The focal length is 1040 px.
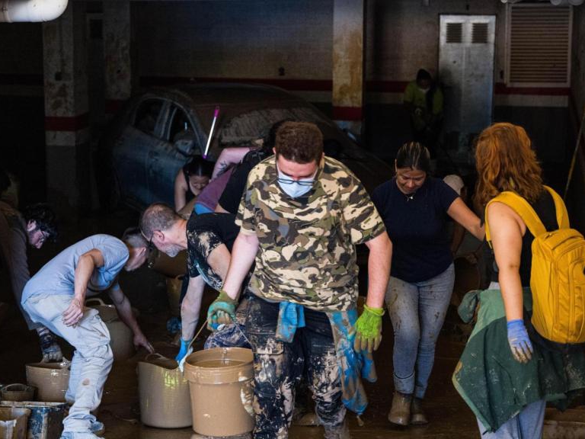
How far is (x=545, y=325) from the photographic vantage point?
437 centimetres

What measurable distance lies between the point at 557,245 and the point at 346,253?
3.36 ft

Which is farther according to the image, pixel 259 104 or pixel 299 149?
pixel 259 104

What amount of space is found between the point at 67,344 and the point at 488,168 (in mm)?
4173

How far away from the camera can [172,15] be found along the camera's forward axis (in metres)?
15.9

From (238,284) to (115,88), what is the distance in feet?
28.6

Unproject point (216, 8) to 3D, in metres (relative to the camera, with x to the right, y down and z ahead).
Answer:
(-1.13, -3.14, 15.53)

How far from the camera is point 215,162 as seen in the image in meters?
9.61

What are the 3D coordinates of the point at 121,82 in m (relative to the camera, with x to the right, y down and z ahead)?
(-2.19, -1.75, 13.32)

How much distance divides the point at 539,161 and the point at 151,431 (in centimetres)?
269

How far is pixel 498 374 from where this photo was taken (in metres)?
4.52

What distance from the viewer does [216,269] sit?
5459mm

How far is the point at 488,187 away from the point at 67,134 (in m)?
8.38

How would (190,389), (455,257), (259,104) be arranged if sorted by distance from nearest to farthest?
1. (190,389)
2. (455,257)
3. (259,104)

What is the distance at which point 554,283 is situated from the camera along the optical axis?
431cm

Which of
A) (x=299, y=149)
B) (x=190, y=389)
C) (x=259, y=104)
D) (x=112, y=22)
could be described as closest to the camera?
(x=299, y=149)

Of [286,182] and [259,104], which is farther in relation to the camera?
[259,104]

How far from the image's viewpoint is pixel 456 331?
7669mm

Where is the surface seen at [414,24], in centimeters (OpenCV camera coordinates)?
(179, -287, 1529)

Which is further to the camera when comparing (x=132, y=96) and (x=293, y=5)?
(x=293, y=5)

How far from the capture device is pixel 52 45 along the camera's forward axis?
11707 millimetres

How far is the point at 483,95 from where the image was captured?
15.3 m

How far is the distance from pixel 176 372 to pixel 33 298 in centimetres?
90
